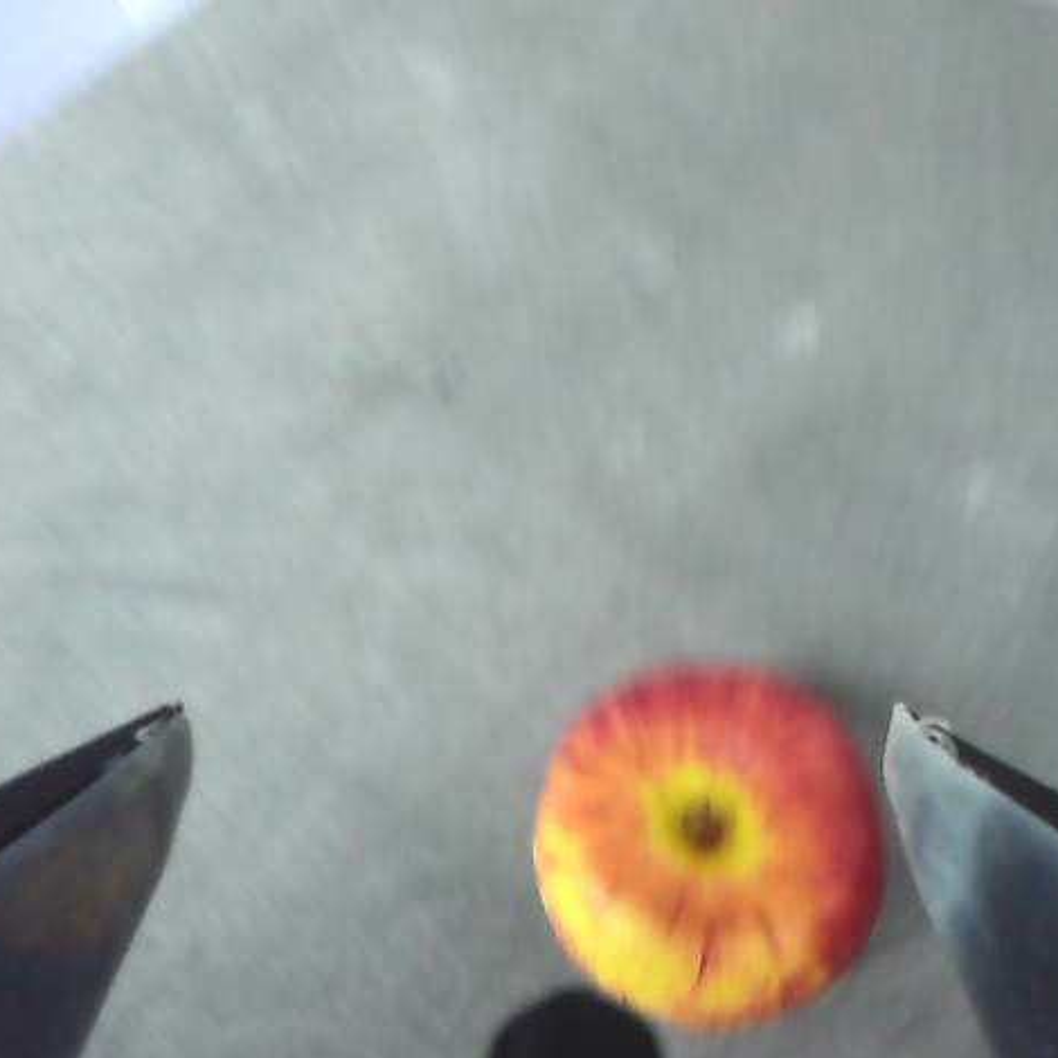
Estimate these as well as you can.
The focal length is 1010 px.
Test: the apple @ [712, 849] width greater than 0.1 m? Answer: no
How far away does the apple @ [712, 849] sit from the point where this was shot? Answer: 0.184 m
